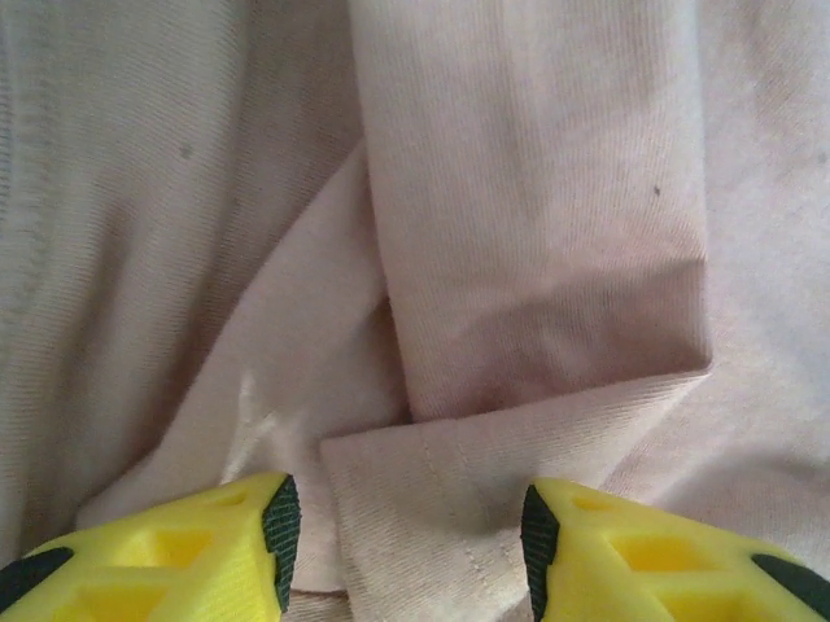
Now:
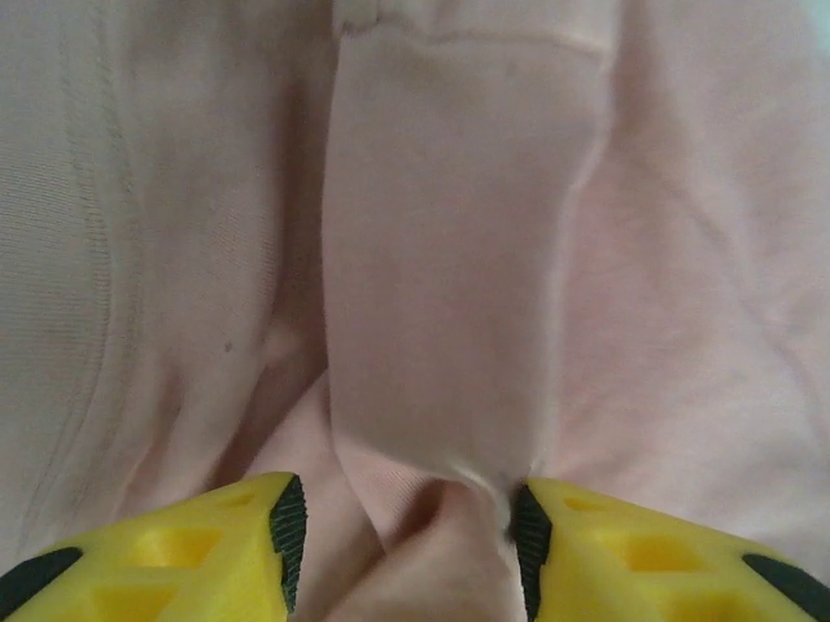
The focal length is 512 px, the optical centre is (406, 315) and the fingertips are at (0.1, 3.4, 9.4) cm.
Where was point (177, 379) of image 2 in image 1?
[119, 210]
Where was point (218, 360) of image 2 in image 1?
[174, 171]
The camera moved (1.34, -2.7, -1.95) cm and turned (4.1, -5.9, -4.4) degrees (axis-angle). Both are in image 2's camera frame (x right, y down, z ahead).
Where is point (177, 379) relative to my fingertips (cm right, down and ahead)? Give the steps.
Match in image 1: (119, 210)
Lens distortion: small
With the camera's turn undone = (119, 210) rotated by (-4.1, 5.9, 4.4) degrees = (195, 233)
Shift in y = 233 − 379 = -146 px
Pixels from centre = 233 − 315 = -82 px
Depth = (focal length × move down − pixels from centre × move ahead) / shift = (512 × (-2.7) − (-82) × (-1.95)) / (-146) = (-1382.4 − 159.9) / (-146) = -1542.3 / (-146) = 10.6 cm
Right of the camera = (x − centre x) × depth / focal length = (177 − 406) × 10.6 / 512 = -4.7 cm
Down from the camera = (y − centre y) × depth / focal length = (379 − 315) × 10.6 / 512 = 1.3 cm
From the fingertips = (right, down, depth) − fingertips = (-4.7, 1.3, 10.6) − (0.1, 3.4, 9.4) = (-4.8, -2.1, 1.2) cm
Between the fingers? no
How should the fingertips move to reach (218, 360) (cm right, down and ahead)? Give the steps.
Match in image 1: (174, 171)
Lens distortion: small
With the camera's turn undone = (174, 171) rotated by (-4.1, 5.9, 4.4) degrees = (248, 200)
Shift in y = 200 − 360 = -160 px
Pixels from centre = 200 − 315 = -115 px
Depth = (focal length × move down − pixels from centre × move ahead) / shift = (512 × (-2.7) − (-115) × (-1.95)) / (-160) = (-1382.4 − 224.25) / (-160) = -1606.65 / (-160) = 10.0 cm
Right of the camera = (x − centre x) × depth / focal length = (218 − 406) × 10.0 / 512 = -3.7 cm
Down from the camera = (y − centre y) × depth / focal length = (360 − 315) × 10.0 / 512 = 0.9 cm
From the fingertips = (right, down, depth) − fingertips = (-3.7, 0.9, 10.0) − (0.1, 3.4, 9.4) = (-3.8, -2.5, 0.6) cm
Between the fingers? no
